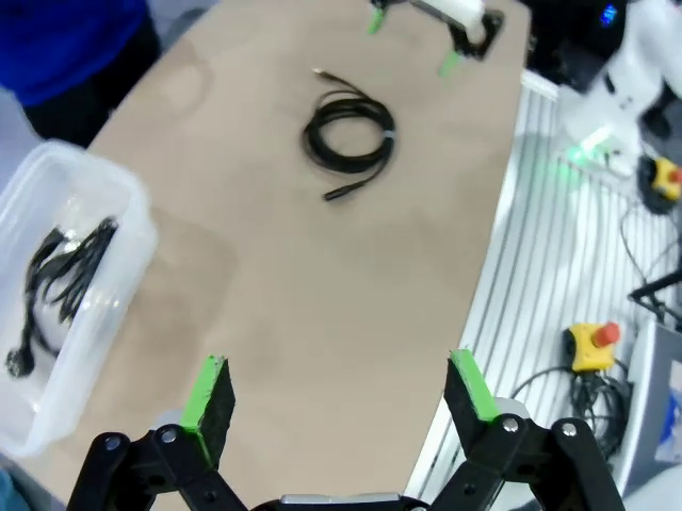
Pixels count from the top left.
Need depth of pixel column 184, row 361 from the camera.
(A) 231 mm
(B) 412 mm

B

For pixel column 156, row 295 and pixel column 551, row 204, which is farther from the camera?
(A) pixel column 156, row 295
(B) pixel column 551, row 204

B

How far is pixel column 551, row 204 away from pixel column 113, row 294?
(A) 745 mm
(B) 1533 mm

A

